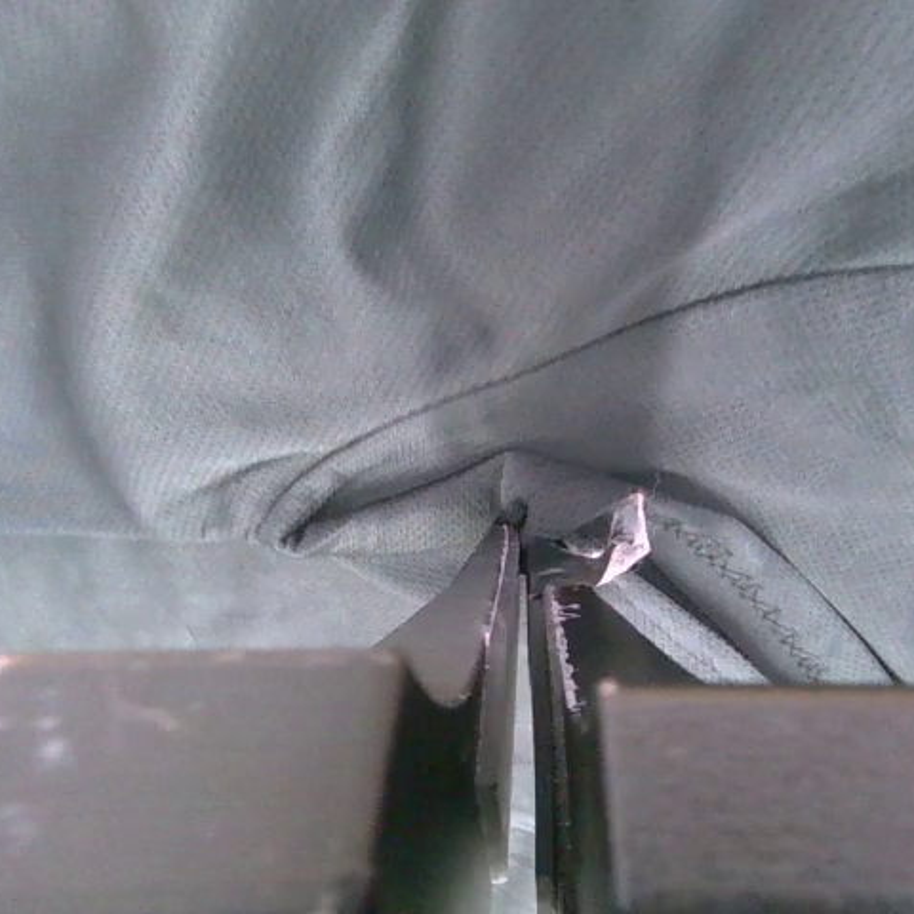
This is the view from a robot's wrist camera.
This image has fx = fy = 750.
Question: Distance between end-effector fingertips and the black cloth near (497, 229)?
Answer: around 0.061 m

